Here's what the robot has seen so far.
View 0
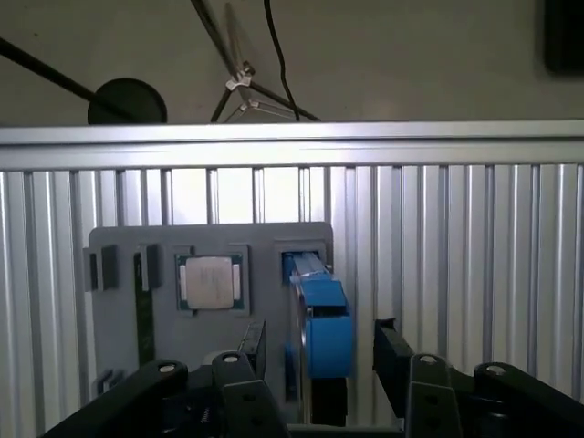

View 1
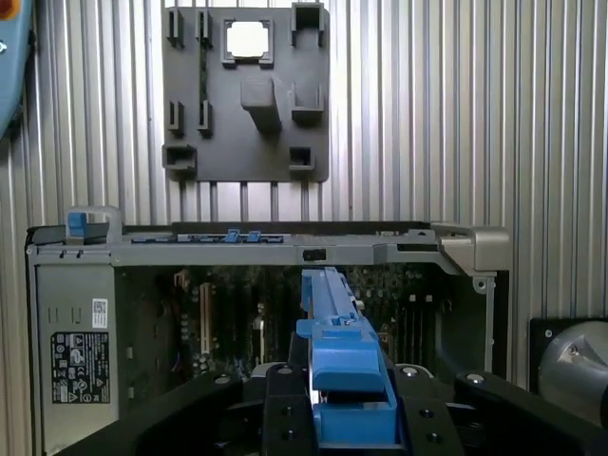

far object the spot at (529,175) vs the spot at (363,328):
the spot at (529,175)
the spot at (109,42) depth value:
0.486 metres
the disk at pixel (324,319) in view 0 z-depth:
0.155 metres
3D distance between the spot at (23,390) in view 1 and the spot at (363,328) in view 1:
0.571 metres
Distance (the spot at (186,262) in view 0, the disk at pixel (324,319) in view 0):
0.171 metres
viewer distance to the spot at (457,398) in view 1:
0.114 metres
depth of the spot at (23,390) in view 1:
0.501 metres
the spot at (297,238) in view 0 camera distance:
0.302 metres
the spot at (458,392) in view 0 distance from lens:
0.107 metres
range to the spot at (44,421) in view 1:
0.325 metres
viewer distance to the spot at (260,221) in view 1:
0.489 metres
